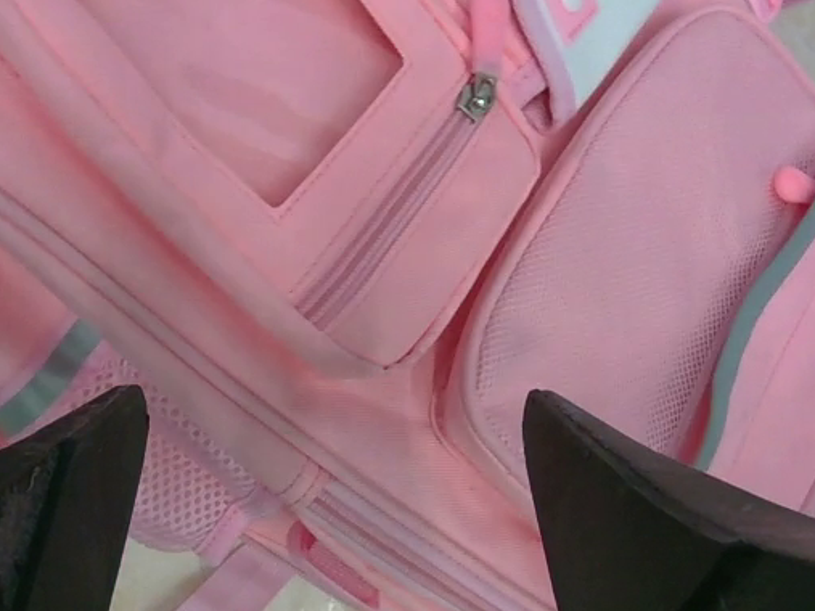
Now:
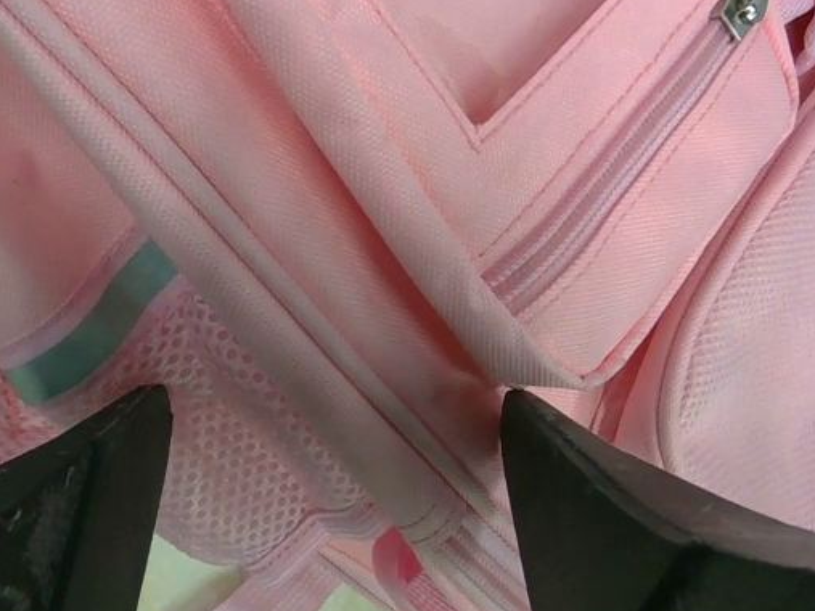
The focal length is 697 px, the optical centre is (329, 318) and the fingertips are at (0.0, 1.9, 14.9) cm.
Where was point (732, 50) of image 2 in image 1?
[474, 128]
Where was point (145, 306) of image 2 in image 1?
[82, 363]
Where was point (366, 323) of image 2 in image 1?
[226, 352]
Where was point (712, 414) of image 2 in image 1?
[509, 385]
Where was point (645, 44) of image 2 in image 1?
[400, 134]
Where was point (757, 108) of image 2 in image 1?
[503, 163]
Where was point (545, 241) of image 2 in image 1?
[338, 277]
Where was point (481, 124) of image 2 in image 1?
[278, 206]
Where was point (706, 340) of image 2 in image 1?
[492, 330]
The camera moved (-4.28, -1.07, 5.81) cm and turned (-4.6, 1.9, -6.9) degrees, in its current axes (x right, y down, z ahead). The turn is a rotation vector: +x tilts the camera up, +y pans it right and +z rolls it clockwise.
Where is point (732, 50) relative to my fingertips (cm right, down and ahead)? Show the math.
Match in image 1: (474, 128)
Lens distortion: small
Without the rotation = (474, 128) rotated by (4.6, -1.9, 6.9) degrees = (479, 86)
Parallax in x = 479 - 732 = -253 px
Pixels from centre = 479 - 329 = 150 px
Depth = (focal length * move right - pixels from centre * move ahead) / parallax = (697 * (-4.28) - 150 * 5.81) / (-253) = (-2983.16 - 871.5) / (-253) = -3854.66 / (-253) = 15.2 cm
Right of the camera = (x - centre x) * depth / focal length = (732 - 329) * 15.2 / 697 = 8.8 cm
Down from the camera = (y - centre y) * depth / focal length = (50 - 318) * 15.2 / 697 = -5.8 cm
From the fingertips = (right, down, depth) - fingertips = (8.8, -5.8, 15.2) - (0.0, 1.9, 14.9) = (8.8, -7.7, 0.3) cm
Between the fingers? no
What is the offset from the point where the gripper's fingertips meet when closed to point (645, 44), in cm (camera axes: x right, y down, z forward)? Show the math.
Match in image 1: (400, 134)
Lens distortion: small
Without the rotation = (400, 134) rotated by (4.6, -1.9, 6.9) degrees = (404, 82)
Parallax in x = 404 - 645 = -241 px
Pixels from centre = 404 - 329 = 75 px
Depth = (focal length * move right - pixels from centre * move ahead) / parallax = (697 * (-4.28) - 75 * 5.81) / (-241) = (-2983.16 - 435.75) / (-241) = -3418.91 / (-241) = 14.2 cm
Right of the camera = (x - centre x) * depth / focal length = (645 - 329) * 14.2 / 697 = 6.4 cm
Down from the camera = (y - centre y) * depth / focal length = (44 - 318) * 14.2 / 697 = -5.6 cm
From the fingertips = (right, down, depth) - fingertips = (6.4, -5.6, 14.2) - (0.0, 1.9, 14.9) = (6.4, -7.5, -0.7) cm
Between the fingers? no
